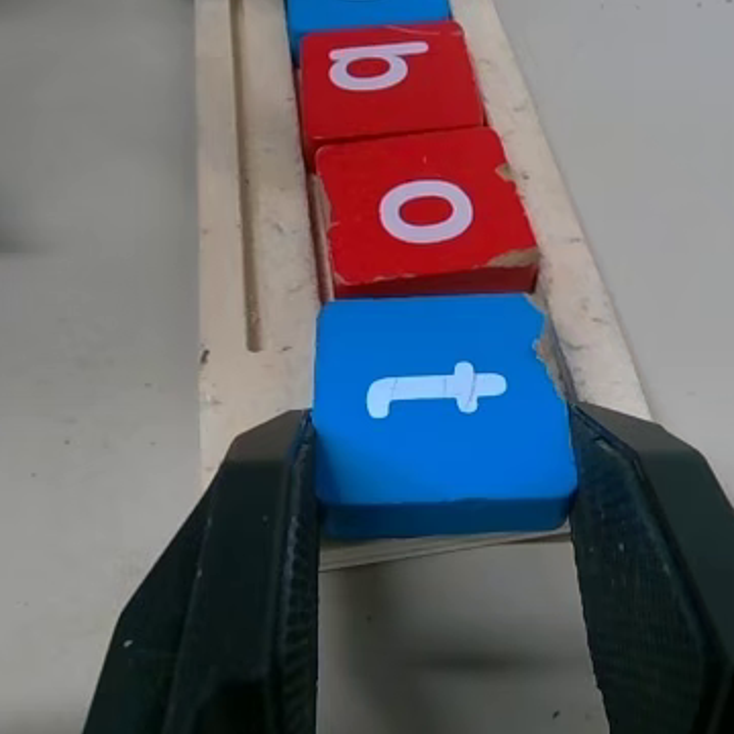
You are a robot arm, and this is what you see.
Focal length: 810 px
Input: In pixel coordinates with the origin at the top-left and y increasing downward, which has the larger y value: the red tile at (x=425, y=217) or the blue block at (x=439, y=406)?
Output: the blue block
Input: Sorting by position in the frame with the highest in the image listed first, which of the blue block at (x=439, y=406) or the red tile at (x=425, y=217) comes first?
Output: the red tile
